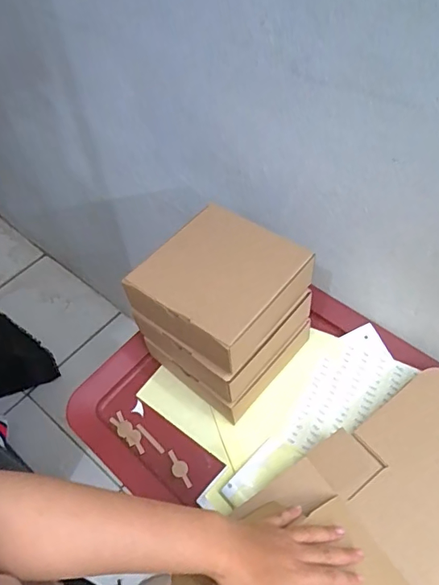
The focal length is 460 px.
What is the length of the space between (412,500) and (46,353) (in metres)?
1.074

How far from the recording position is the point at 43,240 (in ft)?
5.366

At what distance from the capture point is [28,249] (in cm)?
173.8

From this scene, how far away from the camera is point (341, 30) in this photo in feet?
1.276

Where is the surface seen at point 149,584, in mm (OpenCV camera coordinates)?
(-160, 669, 1059)

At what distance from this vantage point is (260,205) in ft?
2.121

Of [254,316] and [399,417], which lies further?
[399,417]

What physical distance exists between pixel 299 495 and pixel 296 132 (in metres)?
0.404

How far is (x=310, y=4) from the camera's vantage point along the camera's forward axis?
39.2 cm

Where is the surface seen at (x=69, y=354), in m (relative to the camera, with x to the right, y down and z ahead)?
(-0.488, 0.202, 1.493)

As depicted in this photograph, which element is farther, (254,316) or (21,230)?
(21,230)

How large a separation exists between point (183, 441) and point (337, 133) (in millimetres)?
410

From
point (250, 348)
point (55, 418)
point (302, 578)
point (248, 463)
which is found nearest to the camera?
point (302, 578)

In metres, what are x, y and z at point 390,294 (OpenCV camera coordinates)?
(0.220, 0.003, 0.590)

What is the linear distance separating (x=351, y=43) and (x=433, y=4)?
0.238 ft

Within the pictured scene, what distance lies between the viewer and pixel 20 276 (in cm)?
168.3

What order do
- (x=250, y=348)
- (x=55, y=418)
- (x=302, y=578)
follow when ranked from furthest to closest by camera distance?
(x=55, y=418)
(x=250, y=348)
(x=302, y=578)

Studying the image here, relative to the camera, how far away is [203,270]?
0.510 meters

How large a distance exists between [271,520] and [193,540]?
11.5 cm

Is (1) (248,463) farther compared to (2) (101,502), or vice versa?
(1) (248,463)

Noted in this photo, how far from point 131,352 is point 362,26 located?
475 mm

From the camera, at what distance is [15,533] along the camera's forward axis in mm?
306

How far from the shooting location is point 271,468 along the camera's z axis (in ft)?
1.797
